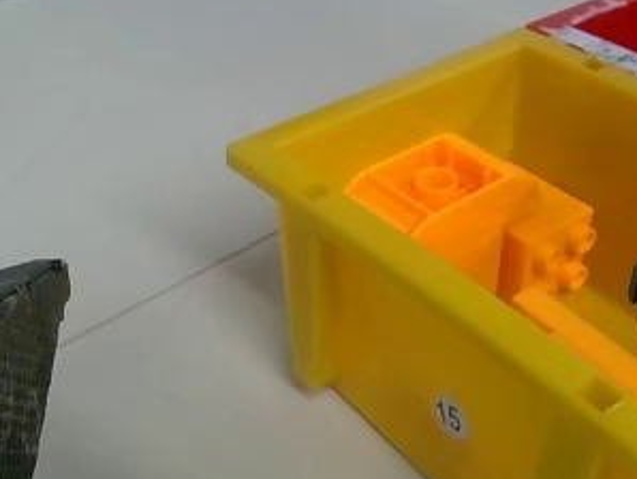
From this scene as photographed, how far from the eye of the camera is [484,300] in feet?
0.578

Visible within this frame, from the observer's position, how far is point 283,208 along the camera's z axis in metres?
0.216

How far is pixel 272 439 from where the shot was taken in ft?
0.796

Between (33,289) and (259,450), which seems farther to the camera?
(259,450)

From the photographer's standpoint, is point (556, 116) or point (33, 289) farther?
point (556, 116)

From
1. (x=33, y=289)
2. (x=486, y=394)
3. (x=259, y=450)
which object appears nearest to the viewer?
(x=33, y=289)

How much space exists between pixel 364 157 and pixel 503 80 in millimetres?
57

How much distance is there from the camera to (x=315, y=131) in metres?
0.236

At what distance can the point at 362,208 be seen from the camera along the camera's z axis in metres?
0.203

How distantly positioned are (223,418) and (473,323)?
0.339 feet

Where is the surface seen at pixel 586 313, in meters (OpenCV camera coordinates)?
(0.084, 0.023, 0.271)

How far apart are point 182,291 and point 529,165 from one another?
12.5 centimetres

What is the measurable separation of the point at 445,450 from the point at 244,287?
4.12 inches

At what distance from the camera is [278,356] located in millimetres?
268

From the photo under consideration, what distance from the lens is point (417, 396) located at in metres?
0.215

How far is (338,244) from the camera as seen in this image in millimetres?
201

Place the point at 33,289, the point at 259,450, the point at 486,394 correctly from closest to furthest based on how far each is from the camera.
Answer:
the point at 33,289, the point at 486,394, the point at 259,450

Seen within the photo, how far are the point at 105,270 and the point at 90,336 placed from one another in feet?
0.110

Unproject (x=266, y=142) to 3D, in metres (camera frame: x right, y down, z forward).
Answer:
(-0.014, -0.027, 0.230)

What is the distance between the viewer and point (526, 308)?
25.8 centimetres

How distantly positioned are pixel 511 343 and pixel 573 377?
14 mm

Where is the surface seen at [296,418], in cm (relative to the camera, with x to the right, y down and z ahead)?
(-0.7, 5.2, 24.9)

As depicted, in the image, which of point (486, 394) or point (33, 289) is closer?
point (33, 289)
